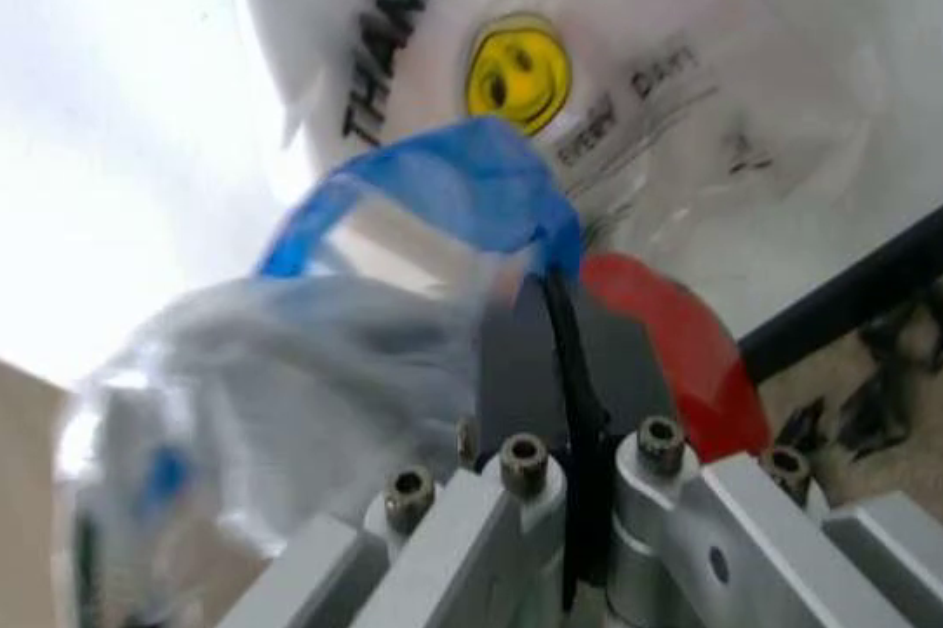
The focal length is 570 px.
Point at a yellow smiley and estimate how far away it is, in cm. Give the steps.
Location: (517, 82)
Edge pixels: (472, 54), (569, 88)
Size in pixels = √((569 - 472)² + (88 - 54)²) = 103 px
Actual size ≈ 6.9 cm
Depth = focal length × actual size / size in pixels = 570 × 6.9 / 103 = 38.2 cm
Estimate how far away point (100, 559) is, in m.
0.18
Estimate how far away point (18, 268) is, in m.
0.67
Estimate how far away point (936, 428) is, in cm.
41.4
